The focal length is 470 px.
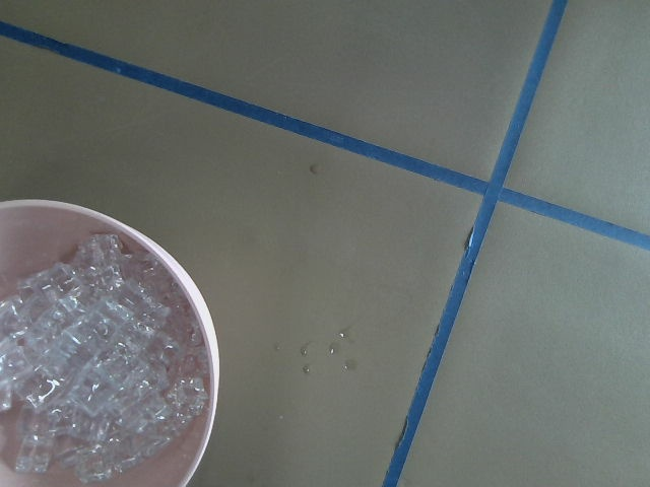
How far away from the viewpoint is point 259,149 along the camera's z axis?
0.347m

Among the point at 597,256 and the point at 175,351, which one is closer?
the point at 175,351

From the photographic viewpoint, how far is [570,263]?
34.8 centimetres

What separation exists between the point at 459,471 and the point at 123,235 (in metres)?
0.297

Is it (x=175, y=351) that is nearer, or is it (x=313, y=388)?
(x=175, y=351)

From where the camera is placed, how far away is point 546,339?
13.81 inches

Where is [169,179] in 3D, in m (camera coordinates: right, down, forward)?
(-0.117, -0.047, 0.349)

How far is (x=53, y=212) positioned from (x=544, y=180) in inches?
12.81

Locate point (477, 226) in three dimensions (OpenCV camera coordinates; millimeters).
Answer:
(112, -11, 347)

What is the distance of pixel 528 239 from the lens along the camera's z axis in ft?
1.139

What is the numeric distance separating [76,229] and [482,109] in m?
0.291

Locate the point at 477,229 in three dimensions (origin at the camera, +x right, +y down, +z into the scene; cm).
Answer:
(11.2, -0.9, 34.7)

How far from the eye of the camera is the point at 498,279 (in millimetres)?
349

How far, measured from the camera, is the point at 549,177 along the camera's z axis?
1.132 ft

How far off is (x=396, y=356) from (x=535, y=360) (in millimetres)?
104

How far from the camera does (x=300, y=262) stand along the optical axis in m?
0.350

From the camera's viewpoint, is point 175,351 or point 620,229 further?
point 620,229

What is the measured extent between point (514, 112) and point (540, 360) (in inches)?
7.31

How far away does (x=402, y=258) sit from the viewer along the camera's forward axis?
0.349m

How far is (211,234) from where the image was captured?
1.148ft

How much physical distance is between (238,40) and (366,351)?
0.249 m
